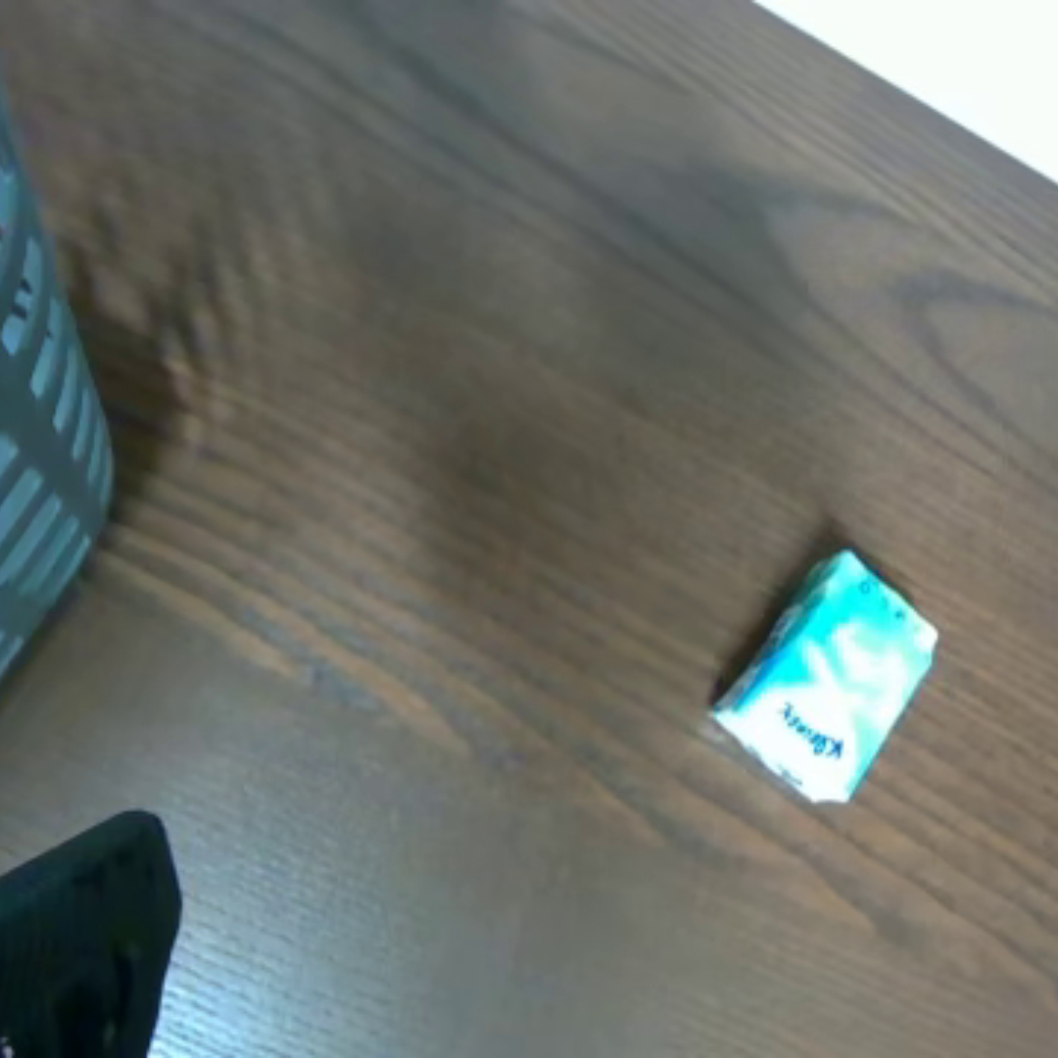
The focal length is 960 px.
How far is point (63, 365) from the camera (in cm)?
24.9
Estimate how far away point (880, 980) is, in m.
0.343
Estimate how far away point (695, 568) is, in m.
0.362
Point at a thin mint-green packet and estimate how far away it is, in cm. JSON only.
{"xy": [812, 706], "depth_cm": 32.8}
